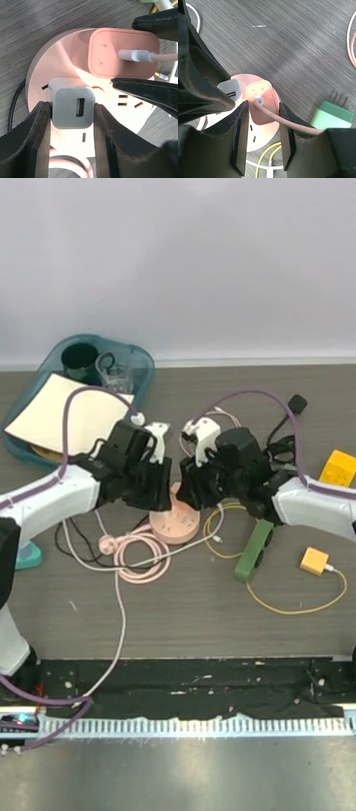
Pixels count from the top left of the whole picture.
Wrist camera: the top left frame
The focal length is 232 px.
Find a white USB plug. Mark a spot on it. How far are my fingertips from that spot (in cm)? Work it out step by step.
Where the fingertips would meet: at (71, 108), depth ≈ 14.9 cm
White USB plug: at (72, 108), depth ≈ 13.9 cm
Forward = object depth - fingertip depth = 13.9 - 14.9 = -1.0 cm
Right of the fingertips ≈ 0.1 cm
Down from the fingertips ≈ -0.1 cm
Total distance = sqrt(forward^2 + right^2 + down^2) = sqrt((-1.0)^2 + 0.1^2 + (-0.1)^2) = 1.0 cm
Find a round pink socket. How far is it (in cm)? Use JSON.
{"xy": [59, 58], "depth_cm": 16.1}
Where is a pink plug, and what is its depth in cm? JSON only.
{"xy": [109, 55], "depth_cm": 12.4}
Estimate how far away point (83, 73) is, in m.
0.166
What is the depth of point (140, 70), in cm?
12.9
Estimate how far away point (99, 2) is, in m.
0.191
